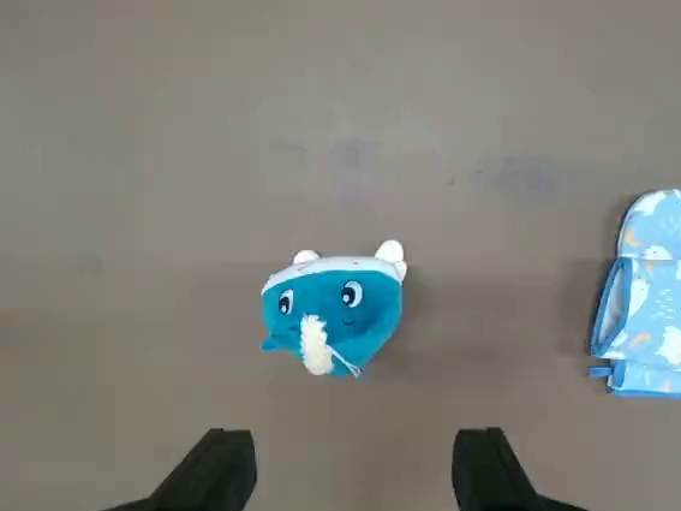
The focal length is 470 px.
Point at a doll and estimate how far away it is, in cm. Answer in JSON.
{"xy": [333, 314], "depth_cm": 41.0}
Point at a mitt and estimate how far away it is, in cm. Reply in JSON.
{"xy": [677, 308], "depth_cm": 55.9}
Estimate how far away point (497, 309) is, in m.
0.60
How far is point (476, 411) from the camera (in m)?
0.62
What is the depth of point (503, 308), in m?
0.60
